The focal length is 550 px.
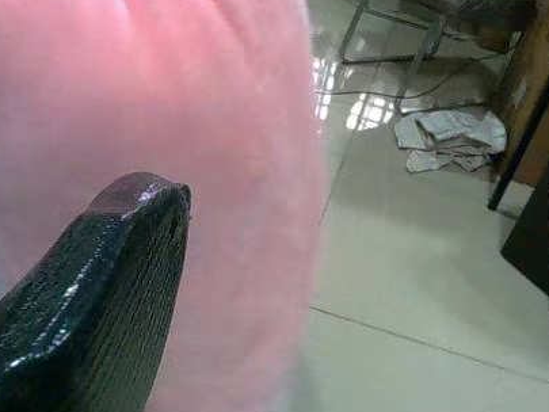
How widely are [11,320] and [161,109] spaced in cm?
14.8

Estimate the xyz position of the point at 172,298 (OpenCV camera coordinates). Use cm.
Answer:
(-1.8, 1.6, 10.2)

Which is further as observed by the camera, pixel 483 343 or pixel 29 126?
pixel 483 343

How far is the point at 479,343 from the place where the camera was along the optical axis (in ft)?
3.288

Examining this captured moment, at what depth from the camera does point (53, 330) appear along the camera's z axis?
0.212ft

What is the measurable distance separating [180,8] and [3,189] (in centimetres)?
8.9

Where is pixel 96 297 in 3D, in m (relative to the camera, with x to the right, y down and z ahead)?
(-0.021, 0.011, 0.068)

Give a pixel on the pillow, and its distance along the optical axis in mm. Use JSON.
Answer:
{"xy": [140, 107], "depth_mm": 200}

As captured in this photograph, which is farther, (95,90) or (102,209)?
(95,90)

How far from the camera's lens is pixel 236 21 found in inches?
8.71

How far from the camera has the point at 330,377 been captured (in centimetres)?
92.9

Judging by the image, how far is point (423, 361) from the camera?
96.6 centimetres

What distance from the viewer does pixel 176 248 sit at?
0.100 metres

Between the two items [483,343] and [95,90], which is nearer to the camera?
[95,90]

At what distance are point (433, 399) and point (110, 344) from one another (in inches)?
37.17

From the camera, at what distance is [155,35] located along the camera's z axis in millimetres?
201

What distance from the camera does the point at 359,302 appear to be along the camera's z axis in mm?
1042
